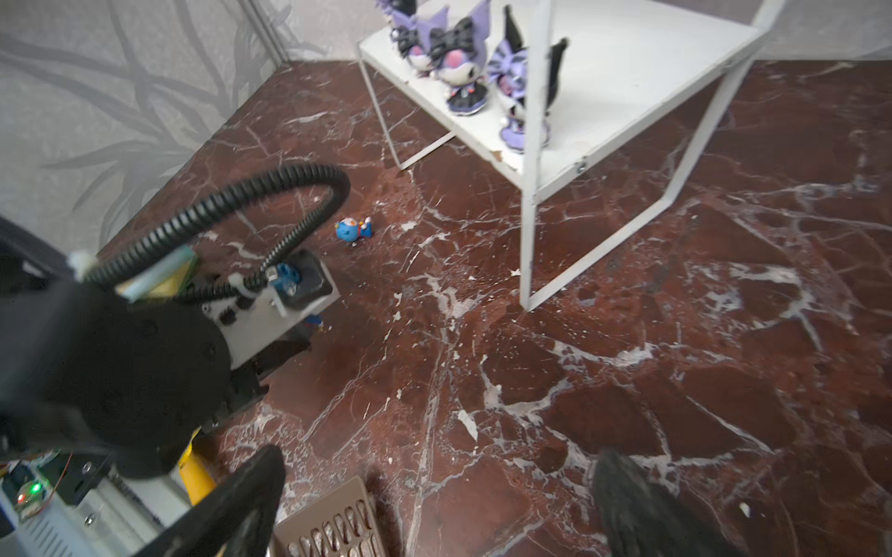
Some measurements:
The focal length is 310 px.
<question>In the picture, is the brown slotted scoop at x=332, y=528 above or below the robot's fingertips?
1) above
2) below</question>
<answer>2)</answer>
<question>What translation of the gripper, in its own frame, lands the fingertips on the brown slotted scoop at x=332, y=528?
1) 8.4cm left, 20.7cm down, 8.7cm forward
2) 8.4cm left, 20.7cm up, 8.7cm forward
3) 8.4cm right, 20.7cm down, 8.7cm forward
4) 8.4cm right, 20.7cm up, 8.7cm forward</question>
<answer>1)</answer>
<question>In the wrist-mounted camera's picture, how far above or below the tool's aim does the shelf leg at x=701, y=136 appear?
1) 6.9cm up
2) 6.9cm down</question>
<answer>1)</answer>
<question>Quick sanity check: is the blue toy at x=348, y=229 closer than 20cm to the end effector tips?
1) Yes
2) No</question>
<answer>2)</answer>
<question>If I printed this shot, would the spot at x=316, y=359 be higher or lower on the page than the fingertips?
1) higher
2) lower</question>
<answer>1)</answer>
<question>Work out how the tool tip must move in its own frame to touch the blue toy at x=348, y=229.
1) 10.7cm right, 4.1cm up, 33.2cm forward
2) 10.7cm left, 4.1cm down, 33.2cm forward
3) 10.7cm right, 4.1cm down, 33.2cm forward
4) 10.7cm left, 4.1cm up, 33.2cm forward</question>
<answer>2)</answer>
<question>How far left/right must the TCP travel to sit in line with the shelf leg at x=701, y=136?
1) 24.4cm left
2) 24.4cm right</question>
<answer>2)</answer>
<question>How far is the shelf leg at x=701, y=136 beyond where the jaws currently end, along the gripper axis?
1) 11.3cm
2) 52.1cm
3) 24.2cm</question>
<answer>3)</answer>
